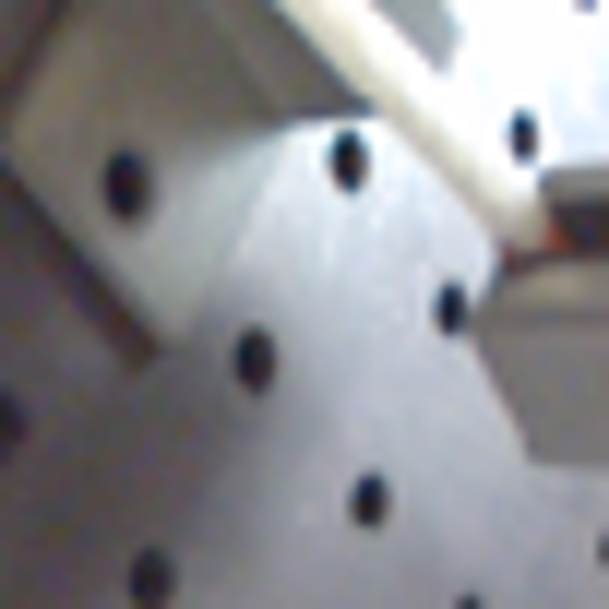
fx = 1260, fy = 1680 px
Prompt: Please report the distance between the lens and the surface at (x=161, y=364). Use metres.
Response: About 0.148 metres.

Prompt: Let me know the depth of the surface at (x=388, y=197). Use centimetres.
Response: Its depth is about 16.9 centimetres.

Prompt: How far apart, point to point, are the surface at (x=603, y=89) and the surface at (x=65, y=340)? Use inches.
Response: Somewhere around 3.9 inches.

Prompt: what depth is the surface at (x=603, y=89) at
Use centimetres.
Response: Estimated at 19.7 centimetres.

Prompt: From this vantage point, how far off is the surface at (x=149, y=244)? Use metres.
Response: Roughly 0.142 metres from the viewpoint.

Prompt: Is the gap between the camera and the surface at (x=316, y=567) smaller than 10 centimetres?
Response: no

